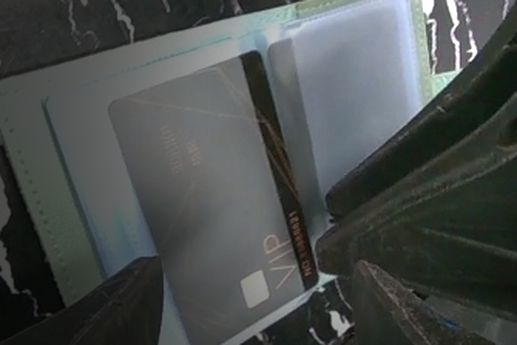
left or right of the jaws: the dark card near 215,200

left

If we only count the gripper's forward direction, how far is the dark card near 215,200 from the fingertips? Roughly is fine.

about 4 cm

